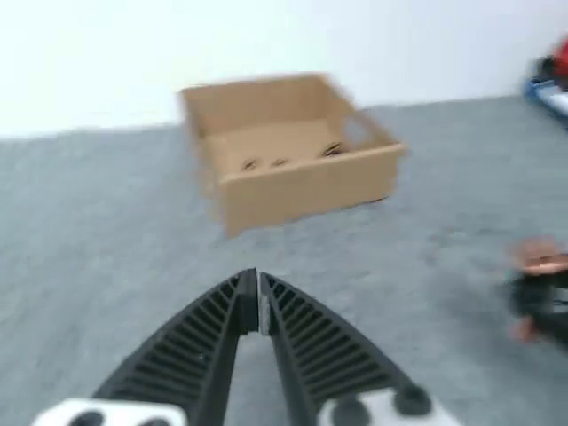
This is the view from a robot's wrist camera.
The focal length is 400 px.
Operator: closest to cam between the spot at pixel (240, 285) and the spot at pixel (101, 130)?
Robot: the spot at pixel (240, 285)
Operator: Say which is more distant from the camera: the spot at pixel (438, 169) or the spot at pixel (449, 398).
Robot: the spot at pixel (438, 169)
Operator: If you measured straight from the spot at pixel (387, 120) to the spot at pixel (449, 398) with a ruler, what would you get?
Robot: around 39.1 cm
